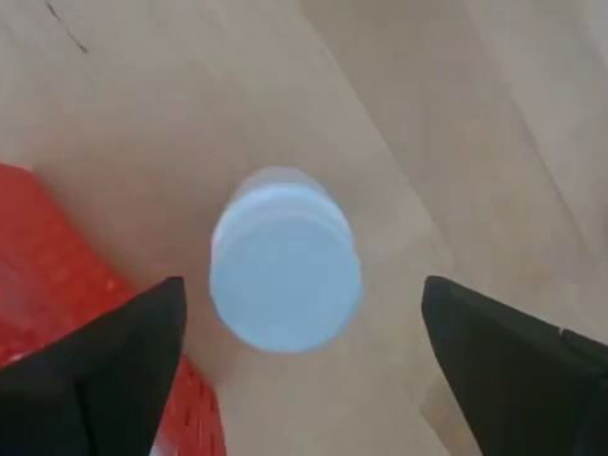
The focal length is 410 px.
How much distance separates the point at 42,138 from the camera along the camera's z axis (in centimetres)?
15.2

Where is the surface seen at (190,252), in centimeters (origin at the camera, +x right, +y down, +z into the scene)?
(-4.8, 1.0, 16.9)

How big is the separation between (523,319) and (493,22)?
13.3cm

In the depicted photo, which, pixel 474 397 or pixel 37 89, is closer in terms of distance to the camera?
pixel 474 397

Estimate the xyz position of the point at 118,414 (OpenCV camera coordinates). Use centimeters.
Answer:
(-3.1, 3.1, 6.5)

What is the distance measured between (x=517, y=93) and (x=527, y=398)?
0.443ft

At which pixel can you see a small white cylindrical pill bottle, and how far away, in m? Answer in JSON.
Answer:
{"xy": [283, 259], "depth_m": 0.097}

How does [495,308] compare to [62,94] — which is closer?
[495,308]

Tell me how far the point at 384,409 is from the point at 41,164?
7.21 inches

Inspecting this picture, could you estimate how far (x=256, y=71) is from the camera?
159mm

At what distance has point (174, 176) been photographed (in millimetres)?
161

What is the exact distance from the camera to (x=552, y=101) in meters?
0.170

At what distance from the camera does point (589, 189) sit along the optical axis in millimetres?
176

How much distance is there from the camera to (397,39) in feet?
0.532

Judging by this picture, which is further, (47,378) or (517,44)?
(517,44)

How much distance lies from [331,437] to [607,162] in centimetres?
16.6

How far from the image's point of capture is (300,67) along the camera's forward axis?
0.528 ft

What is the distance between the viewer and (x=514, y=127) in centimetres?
17.1
